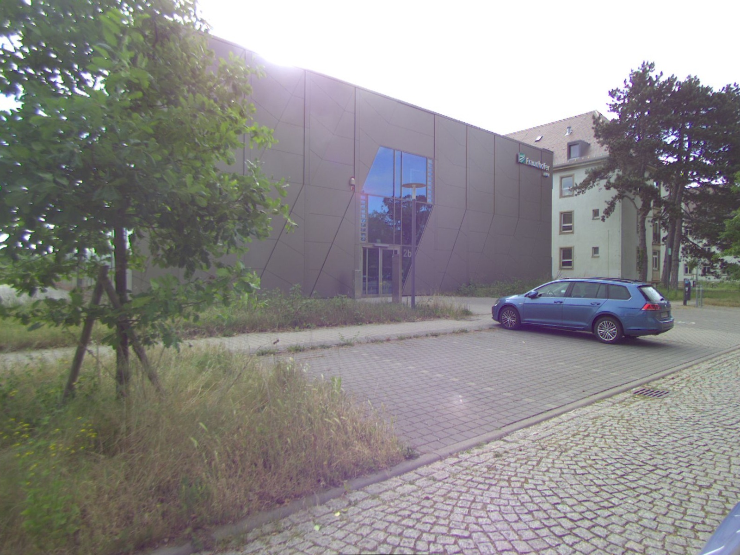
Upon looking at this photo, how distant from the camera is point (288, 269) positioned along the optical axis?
19.8 meters

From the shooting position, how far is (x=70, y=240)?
4.91 m

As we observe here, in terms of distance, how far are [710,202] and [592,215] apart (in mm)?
10331

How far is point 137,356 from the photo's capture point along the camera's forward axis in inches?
264

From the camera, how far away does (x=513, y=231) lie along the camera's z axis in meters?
29.9

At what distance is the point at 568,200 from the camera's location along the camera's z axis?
44.3 meters

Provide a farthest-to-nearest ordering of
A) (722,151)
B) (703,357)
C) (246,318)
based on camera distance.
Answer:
(722,151) → (246,318) → (703,357)

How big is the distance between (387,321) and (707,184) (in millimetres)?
31812

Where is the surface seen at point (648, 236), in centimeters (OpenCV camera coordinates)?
(2252, -322, 3629)

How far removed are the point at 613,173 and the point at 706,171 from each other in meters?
9.35

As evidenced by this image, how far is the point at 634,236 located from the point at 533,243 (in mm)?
16623

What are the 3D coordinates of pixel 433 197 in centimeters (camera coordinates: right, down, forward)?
(356, -428, 2531)

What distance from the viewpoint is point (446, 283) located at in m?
26.0

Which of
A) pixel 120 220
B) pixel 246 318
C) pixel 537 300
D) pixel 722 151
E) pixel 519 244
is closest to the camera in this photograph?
pixel 120 220

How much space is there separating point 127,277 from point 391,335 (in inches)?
261

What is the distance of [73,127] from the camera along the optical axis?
3.27 meters

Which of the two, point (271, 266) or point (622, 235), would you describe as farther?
point (622, 235)

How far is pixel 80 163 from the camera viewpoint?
12.2 ft

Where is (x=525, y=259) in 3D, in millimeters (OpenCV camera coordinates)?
(10587, -1191, 30848)

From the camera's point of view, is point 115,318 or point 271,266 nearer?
point 115,318

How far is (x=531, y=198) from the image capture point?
103ft

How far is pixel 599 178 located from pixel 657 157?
731 cm
